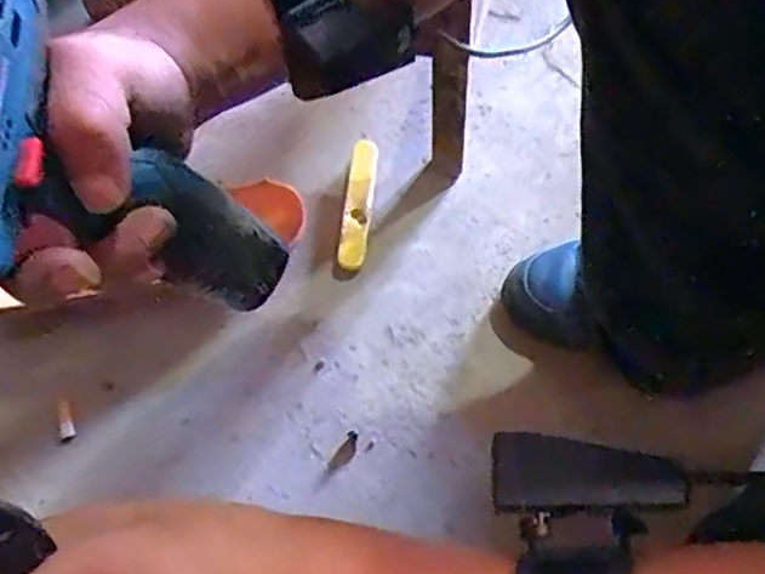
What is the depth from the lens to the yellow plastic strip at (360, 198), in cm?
68.2
